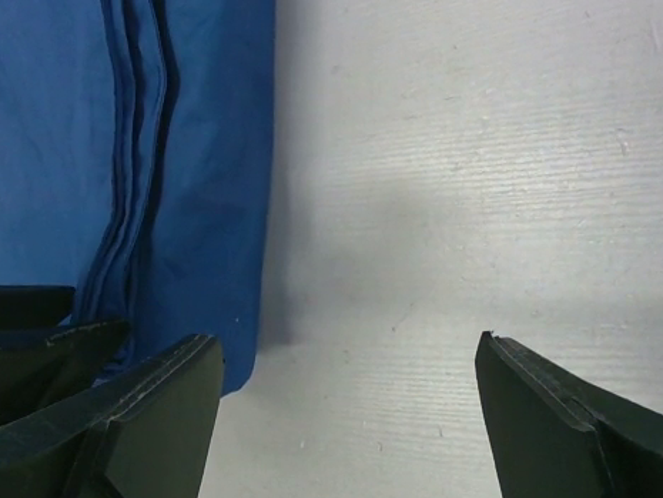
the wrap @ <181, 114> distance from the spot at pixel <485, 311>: 18 centimeters
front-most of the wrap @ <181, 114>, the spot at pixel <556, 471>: the spot at pixel <556, 471>
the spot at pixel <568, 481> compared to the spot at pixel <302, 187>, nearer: the spot at pixel <568, 481>
